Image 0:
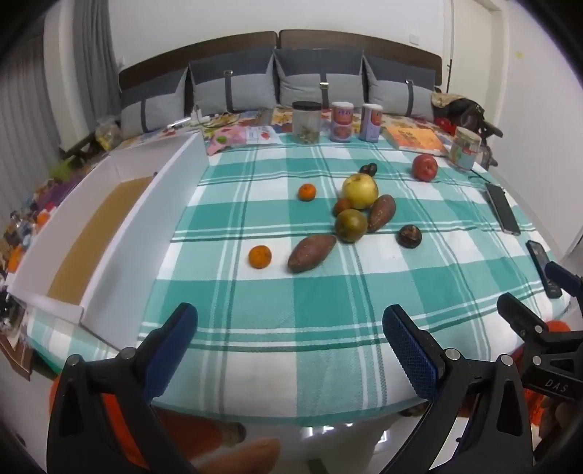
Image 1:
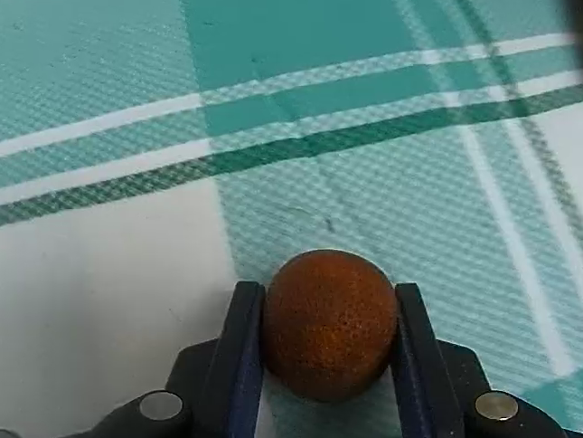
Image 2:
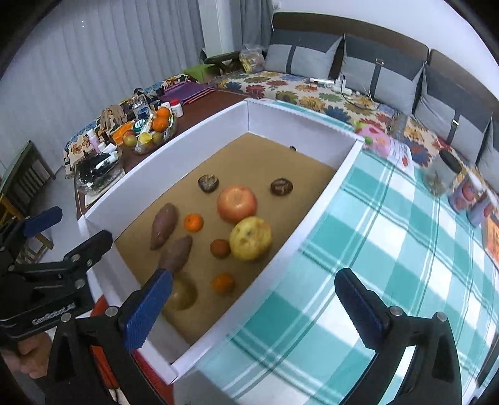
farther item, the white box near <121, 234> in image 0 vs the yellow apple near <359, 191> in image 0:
the yellow apple
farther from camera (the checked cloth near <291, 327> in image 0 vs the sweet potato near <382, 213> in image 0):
the sweet potato
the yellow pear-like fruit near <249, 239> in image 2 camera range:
262 mm
